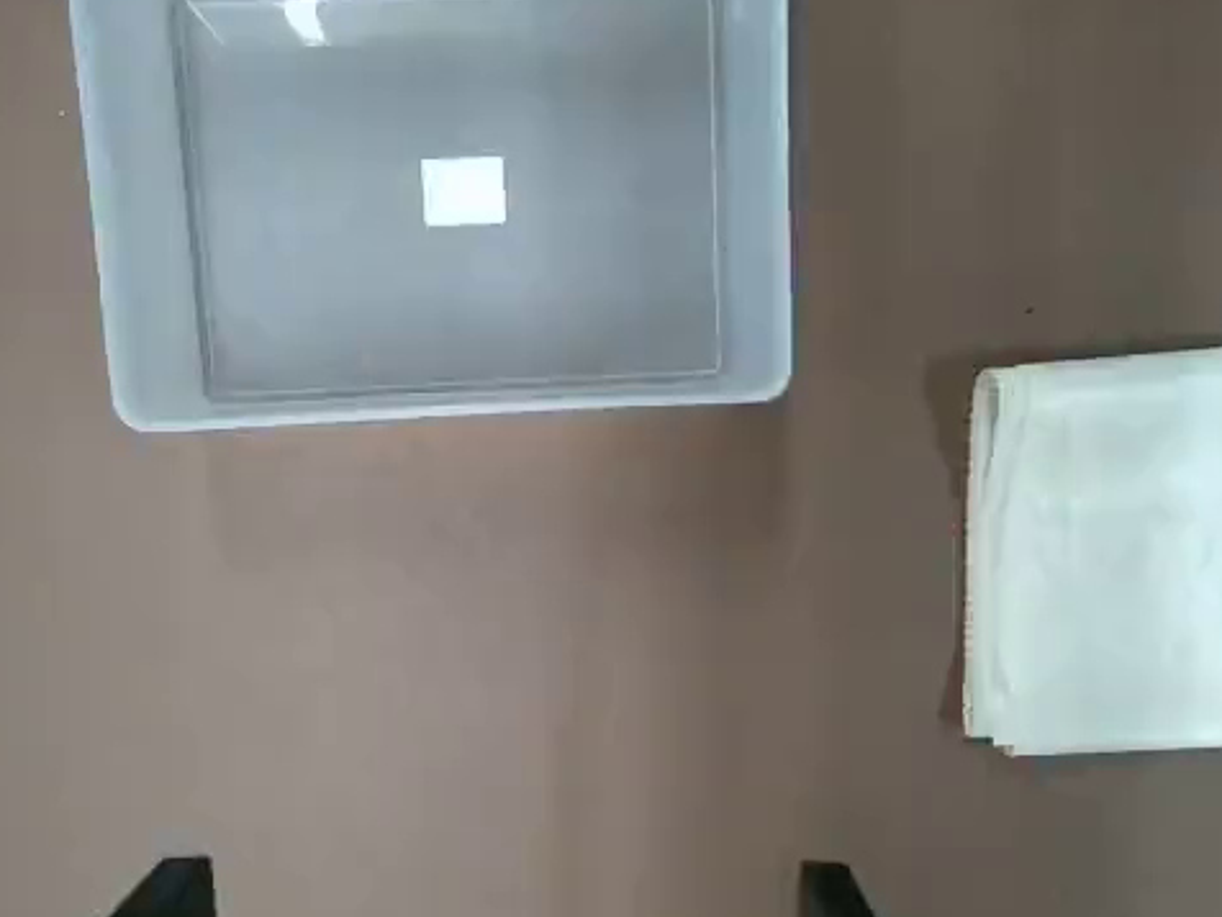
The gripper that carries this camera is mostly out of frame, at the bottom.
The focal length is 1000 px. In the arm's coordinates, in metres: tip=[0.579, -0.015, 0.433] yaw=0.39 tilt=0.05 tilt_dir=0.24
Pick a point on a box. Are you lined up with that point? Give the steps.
Box: pixel (437, 384)
Going straight down, the gripper lands at: (529, 541)
Gap right in the image ≈ -0.052 m
Gap up in the image ≈ 0.092 m
Image right, in the arm's axes = (cos(yaw), sin(yaw)) = (cos(0.39), sin(0.39)) = (0.925, 0.380)
Image up, in the arm's axes = (-sin(yaw), cos(yaw)) = (-0.380, 0.925)
Move = gap right × image right + gap up × image up = -0.052 × (0.925, 0.380) + 0.092 × (-0.380, 0.925) = (-0.083, 0.065) m
Target = tip + move = (0.579, -0.015) + (-0.083, 0.065) = (0.496, 0.050) m
Length of the move = √((-0.083)² + 0.065²) = 0.105 m
Lined up (within 0.02 m)? 0.105 ≥ 0.02, so no
